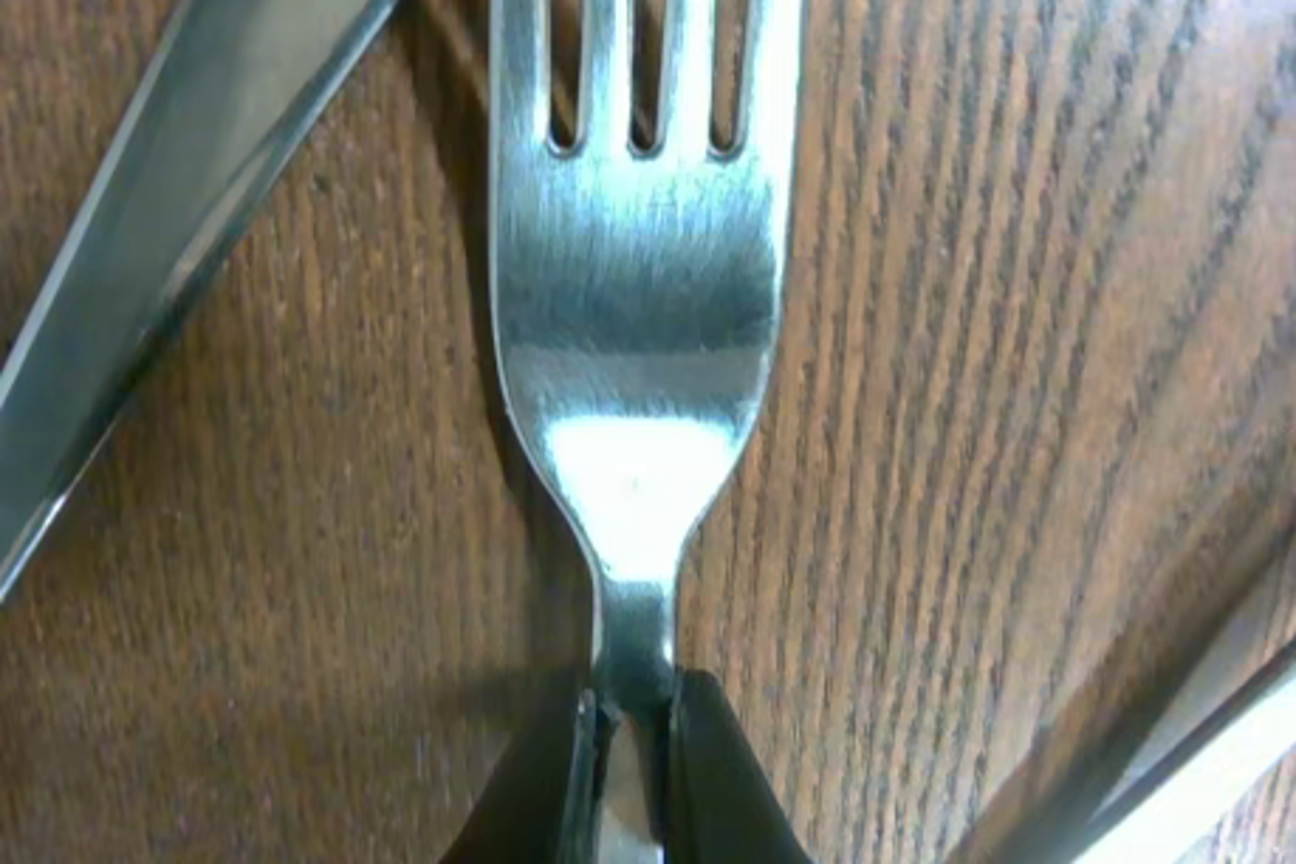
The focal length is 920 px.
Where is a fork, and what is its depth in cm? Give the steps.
Position in the image: (636, 235)
Edges: (501, 371), (766, 382)
Size in the image = √((766 − 501)² + (382 − 371)²) = 265 px
Physical size ≈ 2.3 cm
Depth = focal length × physical size / size in the image = 920 × 2.3 / 265 = 8.0 cm
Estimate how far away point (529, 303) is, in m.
0.080
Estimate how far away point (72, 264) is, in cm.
8.2
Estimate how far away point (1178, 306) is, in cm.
8.7
